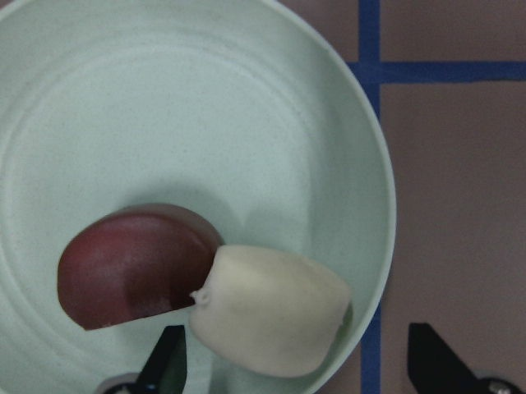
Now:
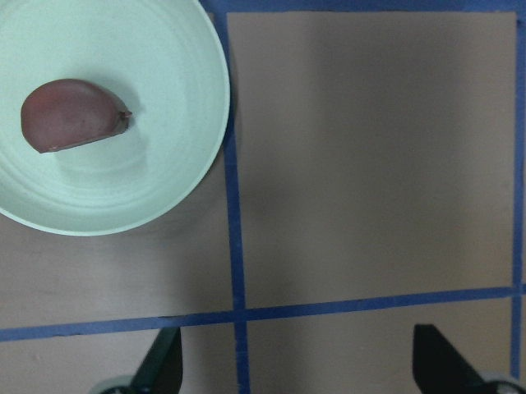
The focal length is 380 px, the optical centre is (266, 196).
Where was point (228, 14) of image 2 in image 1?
[381, 86]
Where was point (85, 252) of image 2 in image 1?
out of view
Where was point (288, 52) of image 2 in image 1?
[472, 145]
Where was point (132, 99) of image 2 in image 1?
[226, 220]
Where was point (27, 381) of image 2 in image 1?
out of view
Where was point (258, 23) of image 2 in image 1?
[427, 100]
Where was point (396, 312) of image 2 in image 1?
out of view
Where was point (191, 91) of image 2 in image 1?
[318, 210]
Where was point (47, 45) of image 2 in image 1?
[99, 136]
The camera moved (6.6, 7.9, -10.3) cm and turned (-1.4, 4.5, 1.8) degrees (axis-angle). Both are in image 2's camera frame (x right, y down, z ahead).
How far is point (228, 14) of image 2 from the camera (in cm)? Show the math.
In image 1: (381, 86)
Lens distortion: small
Corrected for the turn = (381, 86) rotated by (1.4, -4.5, -1.8) degrees = (346, 75)
Shift in x = 346 - 228 = 118 px
Pixels from centre = 346 - 266 = 80 px
Depth = (focal length * move right - pixels from centre * move ahead) / shift = (380 * 6.6 - 80 * (-10.3)) / 118 = (2508 - (-824)) / 118 = 3332 / 118 = 28.2 cm
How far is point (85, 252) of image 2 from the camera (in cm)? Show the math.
In image 1: out of view, so can't triangulate
Depth by eye: about 28.8 cm
